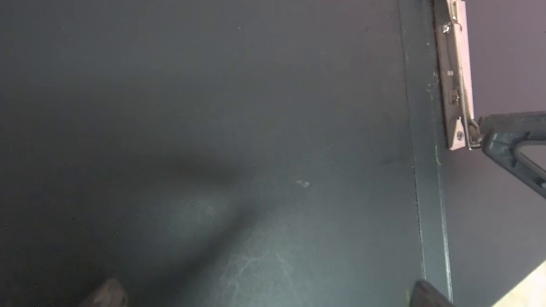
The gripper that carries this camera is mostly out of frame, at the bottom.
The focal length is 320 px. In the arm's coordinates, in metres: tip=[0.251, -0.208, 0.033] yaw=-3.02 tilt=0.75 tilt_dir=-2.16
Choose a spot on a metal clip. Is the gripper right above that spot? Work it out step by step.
Metal clip: pixel (451, 28)
Where the gripper would land: (224, 272)
Offset right in the image ≈ 0.142 m
Offset up in the image ≈ 0.109 m
Image right, in the arm's axes = (cos(yaw), sin(yaw)) = (cos(-3.02), sin(-3.02)) = (-0.993, -0.121)
Image up, in the arm's axes = (-sin(yaw), cos(yaw)) = (0.121, -0.993)
Move = offset right × image right + offset up × image up = 0.142 × (-0.993, -0.121) + 0.109 × (0.121, -0.993) = (-0.128, -0.125) m
Target = tip + move = (0.251, -0.208) + (-0.128, -0.125) = (0.123, -0.333) m
Length of the move = √((-0.128)² + (-0.125)²) = 0.179 m
Lined up (within 0.02 m)? 0.179 ≥ 0.02, so no
